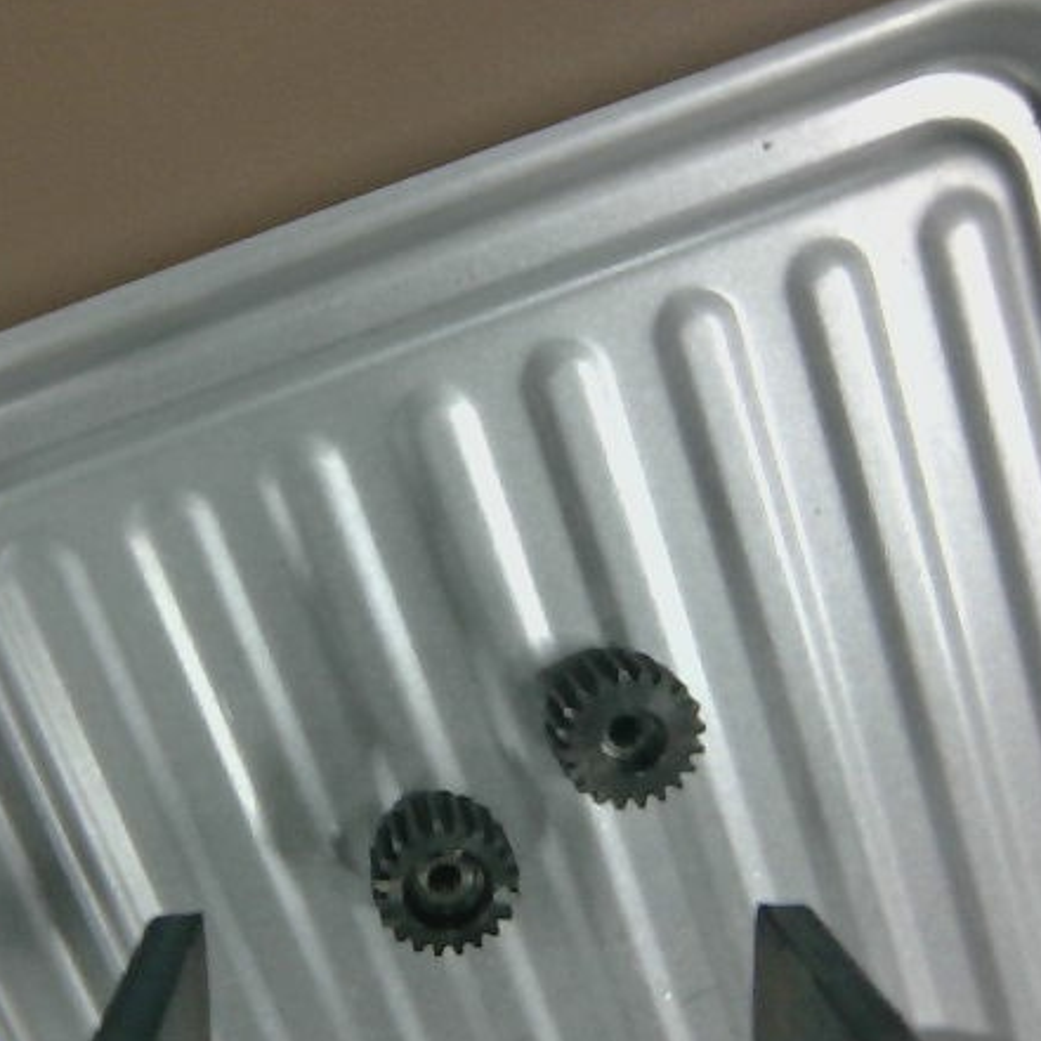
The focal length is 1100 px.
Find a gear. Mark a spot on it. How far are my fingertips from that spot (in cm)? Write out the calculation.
Where the fingertips would meet: at (475, 950), depth: about 16.0 cm
Gear: at (444, 874), depth: about 16.6 cm
Forward = object depth - fingertip depth = 16.6 - 16.0 = 0.6 cm
Right of the fingertips: about -0.4 cm
Down from the fingertips: about -0.9 cm
Distance = sqrt(forward^2 + right^2 + down^2) = sqrt(0.6^2 + (-0.4)^2 + (-0.9)^2) = 1.2 cm
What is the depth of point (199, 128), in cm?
15.3
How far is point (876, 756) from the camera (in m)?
0.175
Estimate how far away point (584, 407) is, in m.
0.162
